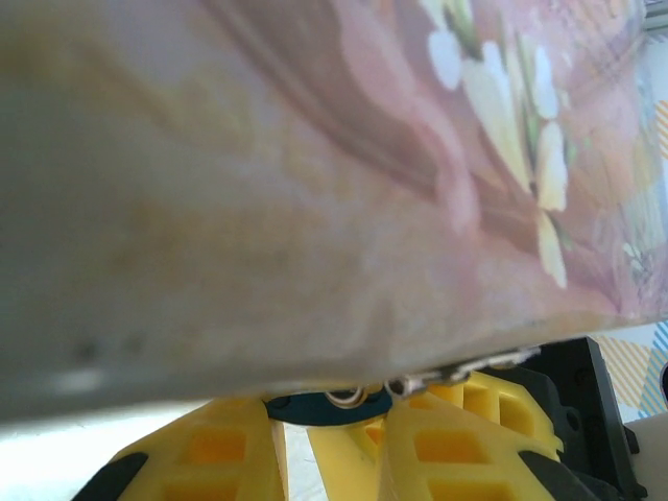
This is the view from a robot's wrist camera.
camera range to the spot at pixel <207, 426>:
0.071 m
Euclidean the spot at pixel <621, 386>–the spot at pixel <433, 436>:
0.662 m
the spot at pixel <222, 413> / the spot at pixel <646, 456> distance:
0.136 m
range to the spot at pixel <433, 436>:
0.071 m
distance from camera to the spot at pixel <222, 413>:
0.075 m
